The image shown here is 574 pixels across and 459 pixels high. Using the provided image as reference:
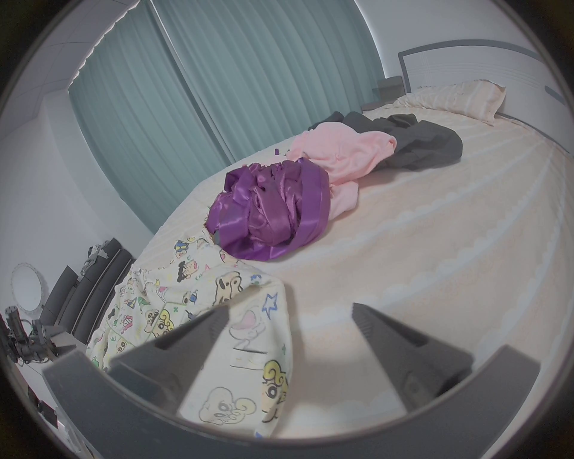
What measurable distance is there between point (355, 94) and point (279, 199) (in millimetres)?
1666

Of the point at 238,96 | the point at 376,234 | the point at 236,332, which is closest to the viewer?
the point at 236,332

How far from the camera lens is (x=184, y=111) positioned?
1.019m

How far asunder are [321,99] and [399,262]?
5.046 ft

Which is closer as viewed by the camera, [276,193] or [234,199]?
[276,193]

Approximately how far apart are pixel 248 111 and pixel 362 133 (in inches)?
52.58

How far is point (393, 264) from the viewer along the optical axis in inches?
4.83

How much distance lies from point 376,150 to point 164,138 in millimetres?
1823

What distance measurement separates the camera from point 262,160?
0.670 meters

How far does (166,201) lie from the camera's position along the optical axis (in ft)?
5.104

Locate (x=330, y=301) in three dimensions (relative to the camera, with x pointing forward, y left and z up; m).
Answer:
(0.125, -0.038, -0.063)

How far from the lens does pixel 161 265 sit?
0.318m

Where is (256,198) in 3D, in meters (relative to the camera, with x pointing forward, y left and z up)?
(0.212, 0.043, 0.044)

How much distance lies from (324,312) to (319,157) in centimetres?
23.0

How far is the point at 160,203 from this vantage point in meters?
1.555

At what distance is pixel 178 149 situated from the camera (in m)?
1.233

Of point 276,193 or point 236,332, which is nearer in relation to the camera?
point 236,332

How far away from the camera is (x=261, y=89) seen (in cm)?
100.6

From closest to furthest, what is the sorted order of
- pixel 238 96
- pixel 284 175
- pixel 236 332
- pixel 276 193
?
pixel 236 332 < pixel 276 193 < pixel 284 175 < pixel 238 96

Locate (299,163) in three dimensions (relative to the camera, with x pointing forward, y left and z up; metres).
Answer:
(0.243, -0.020, 0.109)

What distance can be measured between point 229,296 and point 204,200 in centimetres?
55.5

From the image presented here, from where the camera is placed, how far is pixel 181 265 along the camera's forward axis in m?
0.258
